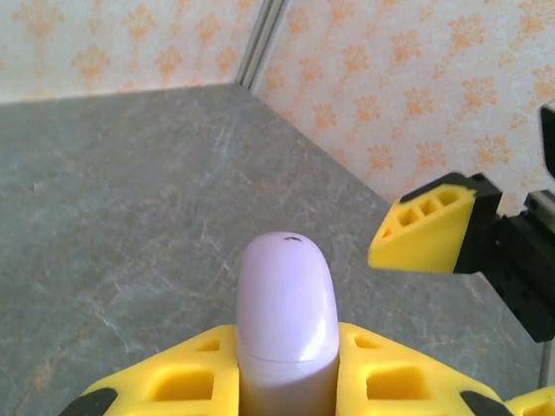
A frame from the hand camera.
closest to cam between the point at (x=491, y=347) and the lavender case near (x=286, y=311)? The lavender case near (x=286, y=311).
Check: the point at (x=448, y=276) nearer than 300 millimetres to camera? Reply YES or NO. NO.
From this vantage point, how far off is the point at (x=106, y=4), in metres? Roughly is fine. 0.53 metres.
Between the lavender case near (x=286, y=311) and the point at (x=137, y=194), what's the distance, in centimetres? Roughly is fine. 43 centimetres.
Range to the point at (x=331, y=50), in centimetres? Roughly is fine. 72 centimetres.
